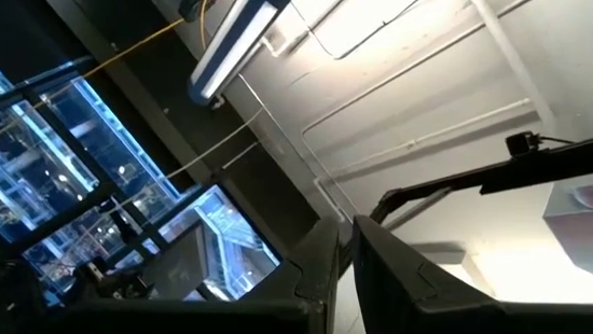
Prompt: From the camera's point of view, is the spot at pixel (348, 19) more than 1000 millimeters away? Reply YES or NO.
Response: YES

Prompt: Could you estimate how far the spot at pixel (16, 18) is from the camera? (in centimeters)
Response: around 293.6 centimeters

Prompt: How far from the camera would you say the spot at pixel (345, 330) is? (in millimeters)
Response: around 3348 millimeters

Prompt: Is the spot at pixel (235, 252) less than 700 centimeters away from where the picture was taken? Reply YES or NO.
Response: YES

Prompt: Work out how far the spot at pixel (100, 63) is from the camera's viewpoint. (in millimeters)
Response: around 3151 millimeters

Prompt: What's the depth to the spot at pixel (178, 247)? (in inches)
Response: around 46.9 inches

